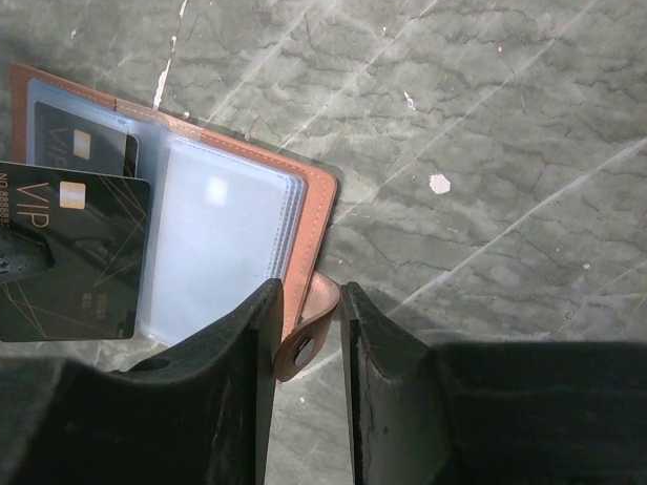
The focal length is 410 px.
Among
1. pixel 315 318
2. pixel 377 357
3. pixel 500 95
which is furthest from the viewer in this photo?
pixel 315 318

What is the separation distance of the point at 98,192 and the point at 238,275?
6.4 cm

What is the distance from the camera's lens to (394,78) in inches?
5.45

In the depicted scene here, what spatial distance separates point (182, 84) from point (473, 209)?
122mm

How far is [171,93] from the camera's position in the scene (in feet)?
0.549

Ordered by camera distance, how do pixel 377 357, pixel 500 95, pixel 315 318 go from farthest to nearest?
pixel 315 318
pixel 500 95
pixel 377 357

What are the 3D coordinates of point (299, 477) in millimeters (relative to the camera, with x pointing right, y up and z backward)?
(-12, -116, -204)

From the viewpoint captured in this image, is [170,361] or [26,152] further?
[26,152]

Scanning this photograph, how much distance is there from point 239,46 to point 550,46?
10.5 cm

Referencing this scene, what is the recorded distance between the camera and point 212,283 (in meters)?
0.175

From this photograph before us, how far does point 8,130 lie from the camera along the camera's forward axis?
7.97 inches

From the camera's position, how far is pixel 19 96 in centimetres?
18.6

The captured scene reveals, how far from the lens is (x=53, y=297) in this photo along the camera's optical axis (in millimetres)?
176

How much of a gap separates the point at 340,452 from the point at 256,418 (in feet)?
0.362

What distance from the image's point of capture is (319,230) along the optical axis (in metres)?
0.157

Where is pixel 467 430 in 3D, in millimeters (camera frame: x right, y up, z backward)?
(10, -14, -29)

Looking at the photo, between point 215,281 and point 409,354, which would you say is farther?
point 215,281

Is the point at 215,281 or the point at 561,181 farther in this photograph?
the point at 215,281

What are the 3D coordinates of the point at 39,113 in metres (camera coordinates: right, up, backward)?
(-0.122, 0.055, -0.175)

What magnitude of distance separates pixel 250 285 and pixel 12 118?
0.143 metres

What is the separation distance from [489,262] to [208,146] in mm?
114

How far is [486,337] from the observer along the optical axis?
6.02 inches

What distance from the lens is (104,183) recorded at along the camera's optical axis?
0.529 feet
